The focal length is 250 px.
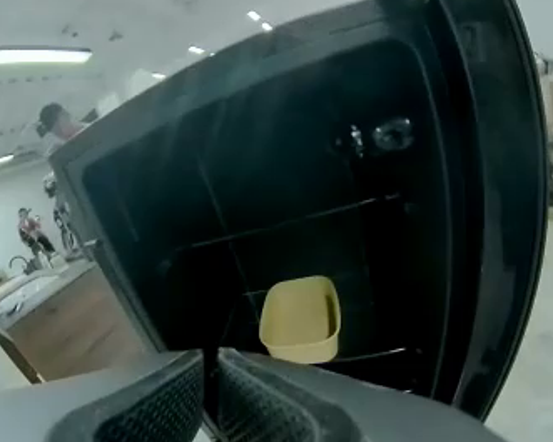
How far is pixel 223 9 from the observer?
257.5 cm

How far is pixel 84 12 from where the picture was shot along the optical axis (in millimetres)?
1577

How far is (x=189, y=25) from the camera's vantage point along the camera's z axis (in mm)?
2703

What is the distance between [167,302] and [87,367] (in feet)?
2.928

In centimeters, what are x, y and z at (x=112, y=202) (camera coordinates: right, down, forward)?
(-17.4, -2.1, 23.4)

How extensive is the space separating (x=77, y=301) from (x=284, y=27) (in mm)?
1090

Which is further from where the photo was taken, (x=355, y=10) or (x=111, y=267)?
(x=111, y=267)

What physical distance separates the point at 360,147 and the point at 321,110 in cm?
5.2

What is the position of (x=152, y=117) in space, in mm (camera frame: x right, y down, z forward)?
(-99, -88, 184)

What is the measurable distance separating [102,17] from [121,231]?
9.954 feet

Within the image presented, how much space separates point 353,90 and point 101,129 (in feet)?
0.741

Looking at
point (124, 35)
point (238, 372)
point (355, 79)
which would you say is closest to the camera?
point (238, 372)

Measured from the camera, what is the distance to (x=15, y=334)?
0.516 metres

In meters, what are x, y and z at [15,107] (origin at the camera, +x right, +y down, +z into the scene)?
(-3.523, -1.704, 2.192)

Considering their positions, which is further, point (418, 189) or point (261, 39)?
point (418, 189)

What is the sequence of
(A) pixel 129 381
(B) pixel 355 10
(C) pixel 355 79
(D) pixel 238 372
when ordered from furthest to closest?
(C) pixel 355 79
(B) pixel 355 10
(D) pixel 238 372
(A) pixel 129 381

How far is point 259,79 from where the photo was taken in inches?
6.91

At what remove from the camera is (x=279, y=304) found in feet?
1.429

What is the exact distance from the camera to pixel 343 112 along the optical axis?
229 mm

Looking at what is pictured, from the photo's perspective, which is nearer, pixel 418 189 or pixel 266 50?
pixel 266 50

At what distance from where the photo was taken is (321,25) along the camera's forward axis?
0.528 ft

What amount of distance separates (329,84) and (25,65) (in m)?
3.602

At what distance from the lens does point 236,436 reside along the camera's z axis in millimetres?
82
